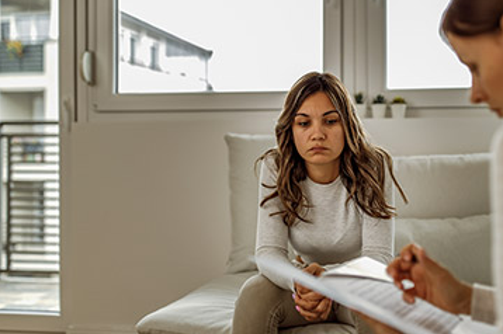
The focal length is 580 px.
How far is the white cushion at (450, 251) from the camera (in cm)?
176.5
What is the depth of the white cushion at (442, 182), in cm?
191.9
